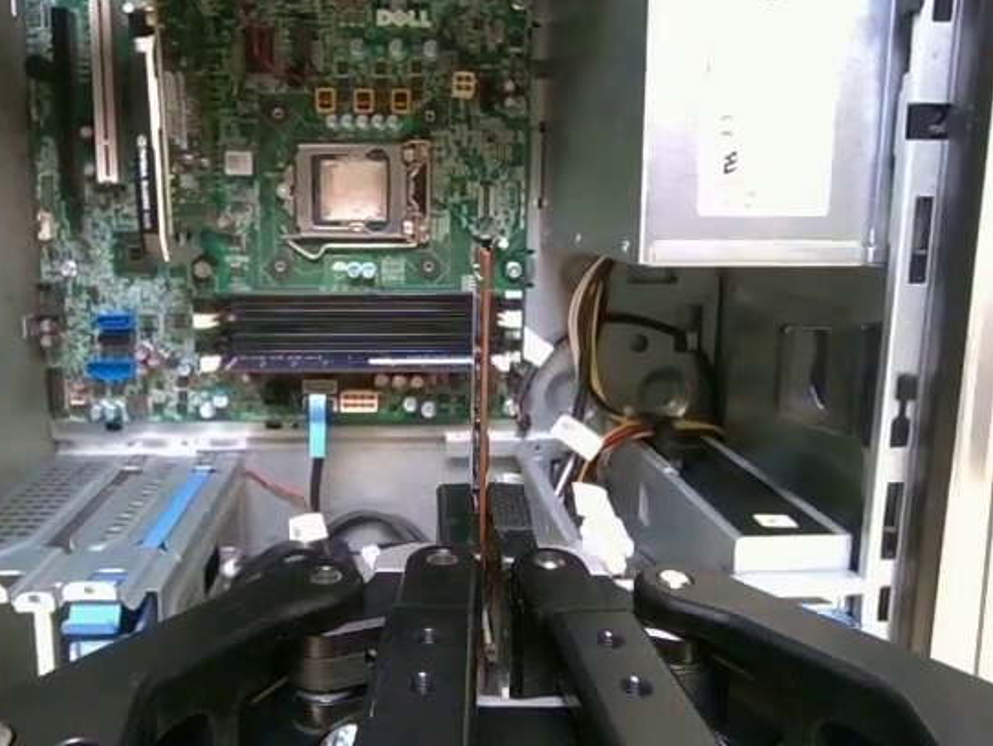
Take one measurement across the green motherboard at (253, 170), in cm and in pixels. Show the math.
True span ≈ 24.3 cm
Edge pixels: (35, 172), (526, 168)
Span in pixels = √((526 - 35)² + (172 - 168)²) = 491 px
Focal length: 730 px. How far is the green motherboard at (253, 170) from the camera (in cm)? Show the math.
Distance = focal length × true span / span in pixels = 730 × 24.3 / 491 = 36.1 cm
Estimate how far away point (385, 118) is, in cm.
35.7
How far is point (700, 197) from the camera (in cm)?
22.8
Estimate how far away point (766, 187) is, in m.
0.229
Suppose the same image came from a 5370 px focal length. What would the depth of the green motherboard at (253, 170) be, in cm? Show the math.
Distance = focal length × true span / span in pixels = 5370 × 24.3 / 491 = 265.8 cm
